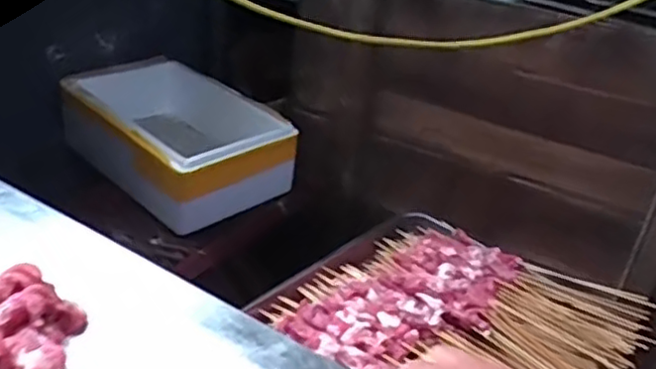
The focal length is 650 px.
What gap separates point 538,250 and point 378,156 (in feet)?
0.97

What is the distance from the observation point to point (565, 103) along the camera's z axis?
902 mm

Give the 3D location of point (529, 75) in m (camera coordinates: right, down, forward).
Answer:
(0.281, -0.151, 0.900)

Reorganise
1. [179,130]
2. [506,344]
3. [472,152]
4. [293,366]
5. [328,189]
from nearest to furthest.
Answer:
[293,366]
[506,344]
[472,152]
[179,130]
[328,189]

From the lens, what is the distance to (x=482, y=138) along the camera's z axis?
0.98 m

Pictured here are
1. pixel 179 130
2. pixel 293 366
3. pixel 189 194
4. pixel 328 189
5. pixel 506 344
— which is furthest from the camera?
pixel 328 189

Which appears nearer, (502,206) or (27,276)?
(27,276)

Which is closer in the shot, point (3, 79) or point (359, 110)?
point (3, 79)

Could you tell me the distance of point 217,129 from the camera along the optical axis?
45.14 inches

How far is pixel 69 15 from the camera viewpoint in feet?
3.42

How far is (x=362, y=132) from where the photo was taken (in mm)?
1074

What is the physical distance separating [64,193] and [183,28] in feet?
1.38

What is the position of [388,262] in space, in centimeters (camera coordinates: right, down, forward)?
(7.2, 9.2, 76.4)

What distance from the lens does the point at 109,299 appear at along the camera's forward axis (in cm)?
52.6

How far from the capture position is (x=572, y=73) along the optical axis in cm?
88.1

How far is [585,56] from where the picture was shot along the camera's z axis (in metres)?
0.86

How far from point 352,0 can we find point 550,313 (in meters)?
0.53

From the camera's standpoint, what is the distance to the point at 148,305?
0.52 meters

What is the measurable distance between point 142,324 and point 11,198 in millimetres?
213

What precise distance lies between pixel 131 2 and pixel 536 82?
2.315 ft

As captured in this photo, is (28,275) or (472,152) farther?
(472,152)

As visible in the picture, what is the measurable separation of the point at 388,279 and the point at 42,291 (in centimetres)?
39.5

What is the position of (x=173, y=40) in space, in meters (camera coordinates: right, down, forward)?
(-0.292, -0.273, 1.225)
